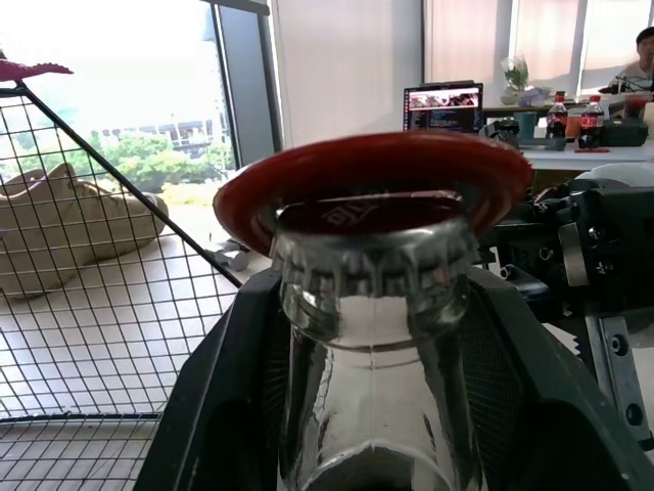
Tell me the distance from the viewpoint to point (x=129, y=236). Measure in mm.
559 mm
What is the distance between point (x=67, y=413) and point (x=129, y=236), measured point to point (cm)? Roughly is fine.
34 cm
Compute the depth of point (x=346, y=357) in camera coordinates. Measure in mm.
73 mm
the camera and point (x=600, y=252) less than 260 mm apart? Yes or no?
yes
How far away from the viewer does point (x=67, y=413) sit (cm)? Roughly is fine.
26 cm
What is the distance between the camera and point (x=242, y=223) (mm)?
69 mm
